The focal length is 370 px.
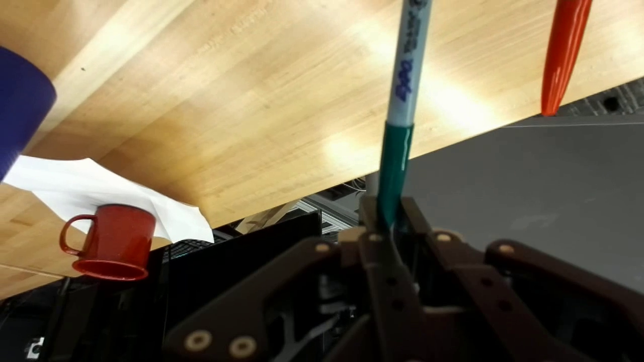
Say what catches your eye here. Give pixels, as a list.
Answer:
- red pen (563, 61)

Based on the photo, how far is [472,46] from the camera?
0.266 metres

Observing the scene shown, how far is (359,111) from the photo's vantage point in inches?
13.01

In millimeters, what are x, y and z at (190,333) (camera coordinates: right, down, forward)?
(-30, 34, 83)

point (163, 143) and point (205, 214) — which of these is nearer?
point (163, 143)

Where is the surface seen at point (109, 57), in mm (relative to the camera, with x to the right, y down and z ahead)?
(-160, -93, 275)

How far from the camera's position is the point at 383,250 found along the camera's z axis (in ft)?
0.389

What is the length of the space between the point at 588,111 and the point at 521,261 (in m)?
1.906

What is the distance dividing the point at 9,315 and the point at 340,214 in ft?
15.312

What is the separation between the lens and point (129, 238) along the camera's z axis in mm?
486

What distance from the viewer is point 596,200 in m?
1.494

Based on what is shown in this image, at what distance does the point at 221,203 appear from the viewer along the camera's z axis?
49.3 cm

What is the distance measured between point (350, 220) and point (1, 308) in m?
4.643

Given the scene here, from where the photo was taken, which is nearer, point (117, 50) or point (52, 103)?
point (117, 50)

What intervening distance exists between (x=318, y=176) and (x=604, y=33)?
0.282 m

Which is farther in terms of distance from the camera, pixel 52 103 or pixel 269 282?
pixel 52 103

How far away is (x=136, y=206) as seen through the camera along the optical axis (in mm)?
507

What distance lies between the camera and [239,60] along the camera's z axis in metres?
0.278
